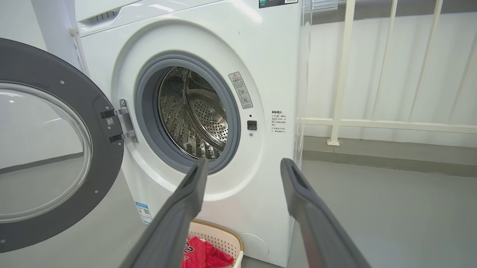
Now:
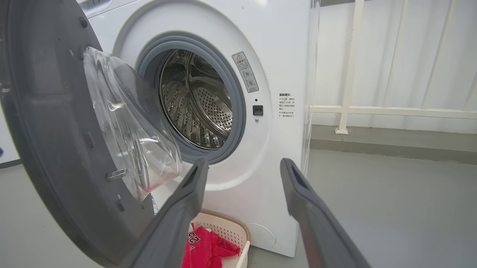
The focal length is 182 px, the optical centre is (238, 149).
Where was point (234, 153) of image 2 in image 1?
[229, 164]
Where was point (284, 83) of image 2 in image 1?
[276, 102]
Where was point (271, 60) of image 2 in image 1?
[264, 80]
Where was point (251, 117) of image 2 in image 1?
[245, 131]
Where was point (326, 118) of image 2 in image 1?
[318, 129]
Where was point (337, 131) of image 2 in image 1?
[328, 142]
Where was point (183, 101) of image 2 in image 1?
[180, 112]
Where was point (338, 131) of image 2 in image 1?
[330, 143]
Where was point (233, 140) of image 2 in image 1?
[228, 152]
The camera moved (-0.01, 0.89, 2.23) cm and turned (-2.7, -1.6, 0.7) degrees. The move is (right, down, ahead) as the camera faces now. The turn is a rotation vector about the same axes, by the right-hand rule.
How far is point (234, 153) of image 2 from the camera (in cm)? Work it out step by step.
Same point in image 1: (229, 164)
Lens distortion: small
Corrected for the turn = (229, 164) rotated by (2.7, 1.6, -0.7) degrees = (234, 155)
Shift in y = 155 - 153 = 2 px, too small to triangulate
Depth by eye ≈ 48.2 cm
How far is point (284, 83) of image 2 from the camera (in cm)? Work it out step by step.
Same point in image 1: (276, 102)
Lens distortion: small
Corrected for the turn = (276, 102) rotated by (2.7, 1.6, -0.7) degrees = (281, 92)
Shift in y = 92 - 83 = 9 px, too small to triangulate
Depth by eye ≈ 34.0 cm
